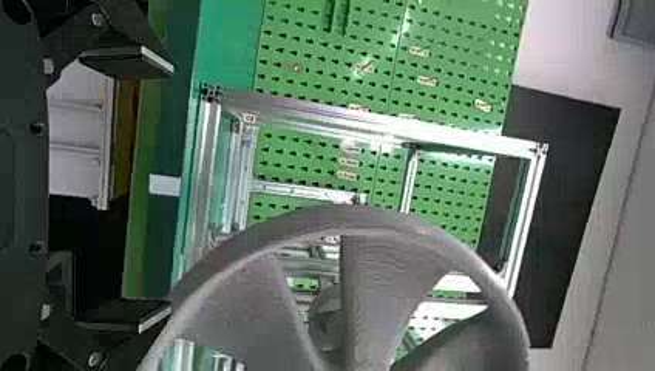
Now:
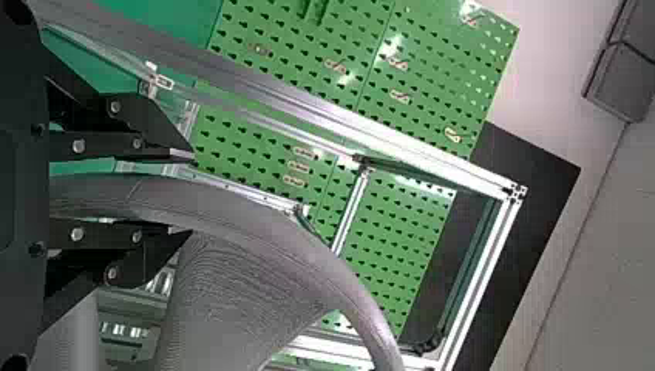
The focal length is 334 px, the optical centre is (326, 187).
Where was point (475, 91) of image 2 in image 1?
[496, 60]
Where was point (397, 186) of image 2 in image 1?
[440, 161]
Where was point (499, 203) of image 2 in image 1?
[528, 161]
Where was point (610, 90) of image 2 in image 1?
[639, 24]
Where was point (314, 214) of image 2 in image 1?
[369, 200]
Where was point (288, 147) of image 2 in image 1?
[336, 147]
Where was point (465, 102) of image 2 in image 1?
[489, 72]
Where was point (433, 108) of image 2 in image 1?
[459, 85]
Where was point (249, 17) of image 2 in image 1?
[284, 43]
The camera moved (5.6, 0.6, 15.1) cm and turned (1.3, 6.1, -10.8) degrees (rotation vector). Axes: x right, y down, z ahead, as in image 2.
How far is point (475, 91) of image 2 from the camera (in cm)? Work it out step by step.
Same point in image 1: (496, 60)
Lens distortion: small
Without the rotation = (496, 60) rotated by (-1.3, -6.1, 10.8) degrees = (471, 103)
Disparity in y = 103 - 91 = 12 px
Pixels from centre = 103 - 187 = -84 px
Depth = (focal length × move down - pixels from centre × move ahead) / disparity = (334 × 0.6 - (-84) × 15.1) / 12 = (200.4 - (-1268.4)) / 12 = 1468.8 / 12 = 122.4 cm
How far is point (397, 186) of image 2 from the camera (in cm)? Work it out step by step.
Same point in image 1: (440, 161)
Lens distortion: small
Without the rotation = (440, 161) rotated by (-1.3, -6.1, 10.8) degrees = (404, 187)
Disparity in x = 404 - 397 = 7 px, too small to triangulate
Estimated depth ≈ 122.1 cm
